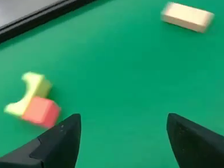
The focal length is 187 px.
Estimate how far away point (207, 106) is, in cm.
22.2
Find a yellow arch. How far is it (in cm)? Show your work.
Pixel: (30, 94)
Edge pixels: (17, 116), (41, 74)
Size in the image = sqrt((41 - 17)**2 + (116 - 74)**2) = 48 px
Physical size ~ 6.5 cm
Distance = focal length * physical size / size in the image = 187 * 6.5 / 48 = 25.3 cm
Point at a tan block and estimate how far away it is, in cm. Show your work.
Pixel: (187, 16)
Edge pixels: (183, 27), (189, 6)
Size in the image = sqrt((189 - 183)**2 + (27 - 6)**2) = 22 px
Physical size ~ 3.2 cm
Distance = focal length * physical size / size in the image = 187 * 3.2 / 22 = 27.2 cm
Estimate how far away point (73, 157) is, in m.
0.090
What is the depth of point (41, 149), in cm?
6.5
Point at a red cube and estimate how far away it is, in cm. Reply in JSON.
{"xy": [40, 111], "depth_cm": 23.7}
